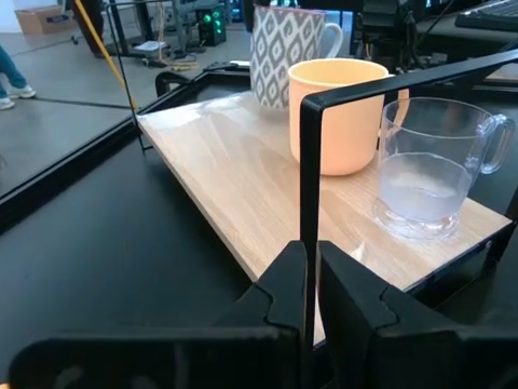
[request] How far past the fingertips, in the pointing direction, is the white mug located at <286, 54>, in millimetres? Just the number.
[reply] 316
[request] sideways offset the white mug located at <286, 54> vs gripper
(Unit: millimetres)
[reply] left 3
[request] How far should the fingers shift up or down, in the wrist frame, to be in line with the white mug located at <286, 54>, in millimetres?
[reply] up 73
